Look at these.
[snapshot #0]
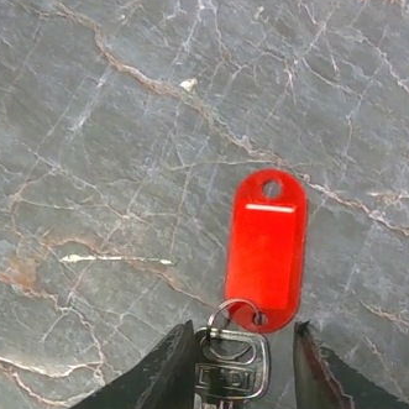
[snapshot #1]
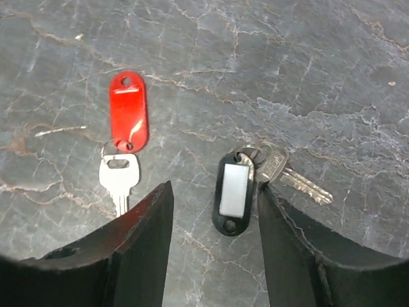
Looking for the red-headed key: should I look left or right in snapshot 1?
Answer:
left
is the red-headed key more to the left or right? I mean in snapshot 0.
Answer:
right
